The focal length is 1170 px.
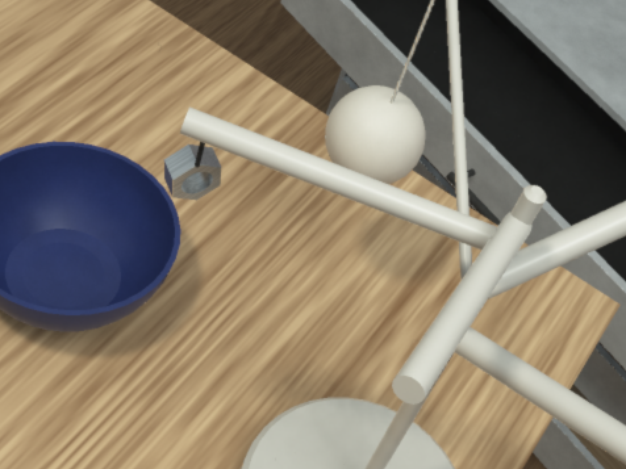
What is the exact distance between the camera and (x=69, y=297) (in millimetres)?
633

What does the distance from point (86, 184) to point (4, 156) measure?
50 millimetres

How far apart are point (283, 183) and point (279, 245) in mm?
49

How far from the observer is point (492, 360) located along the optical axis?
457 millimetres

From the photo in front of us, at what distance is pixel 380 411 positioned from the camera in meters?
0.62

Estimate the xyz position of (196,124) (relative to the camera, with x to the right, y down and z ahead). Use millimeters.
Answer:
(-41, -39, 414)

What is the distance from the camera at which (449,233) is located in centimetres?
42.5

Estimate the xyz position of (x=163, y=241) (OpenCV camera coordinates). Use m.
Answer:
(-0.081, 0.004, 0.636)

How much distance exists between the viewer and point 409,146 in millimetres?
581

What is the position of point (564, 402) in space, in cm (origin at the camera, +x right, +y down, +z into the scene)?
(9.4, 6.3, 43.7)

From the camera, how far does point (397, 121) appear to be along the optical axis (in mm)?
577

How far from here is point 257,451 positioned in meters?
0.59

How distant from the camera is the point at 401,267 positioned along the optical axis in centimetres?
70.7

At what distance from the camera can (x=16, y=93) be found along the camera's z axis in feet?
2.37
